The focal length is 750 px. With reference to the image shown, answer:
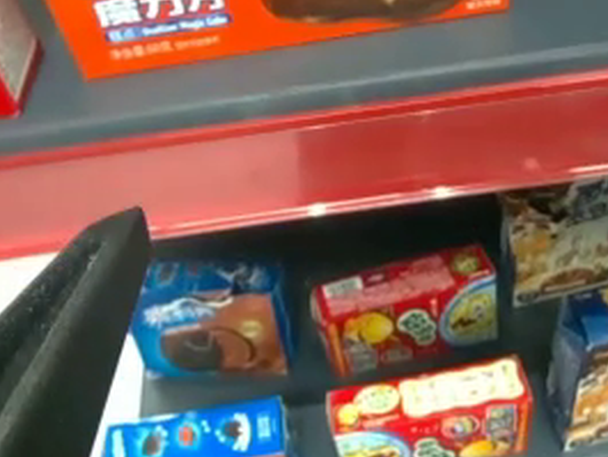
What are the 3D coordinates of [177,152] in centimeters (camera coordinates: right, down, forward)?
(-3.7, -2.3, 23.9)

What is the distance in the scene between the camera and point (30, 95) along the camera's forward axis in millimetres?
257

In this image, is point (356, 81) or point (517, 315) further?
point (517, 315)

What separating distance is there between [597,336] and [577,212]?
0.12 meters

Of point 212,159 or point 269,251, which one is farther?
point 269,251

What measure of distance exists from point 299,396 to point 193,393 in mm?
86

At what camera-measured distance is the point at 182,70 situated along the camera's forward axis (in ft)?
0.82

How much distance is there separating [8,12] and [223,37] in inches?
2.66

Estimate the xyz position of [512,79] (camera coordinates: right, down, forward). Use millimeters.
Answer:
(66, -46, 234)

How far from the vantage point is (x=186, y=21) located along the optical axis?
0.24 metres

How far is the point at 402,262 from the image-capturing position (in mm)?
565

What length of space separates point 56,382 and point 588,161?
19.2 centimetres

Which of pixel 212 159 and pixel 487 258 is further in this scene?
pixel 487 258

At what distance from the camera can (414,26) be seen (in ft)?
0.82

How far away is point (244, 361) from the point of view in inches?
23.83

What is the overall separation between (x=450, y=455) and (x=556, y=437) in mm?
82

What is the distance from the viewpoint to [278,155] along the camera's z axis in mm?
238

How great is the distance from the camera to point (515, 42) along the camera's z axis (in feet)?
0.78

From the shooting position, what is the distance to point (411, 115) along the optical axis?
0.23 meters

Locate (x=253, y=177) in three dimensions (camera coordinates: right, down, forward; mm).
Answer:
(-15, -15, 241)

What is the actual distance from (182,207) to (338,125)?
0.186ft
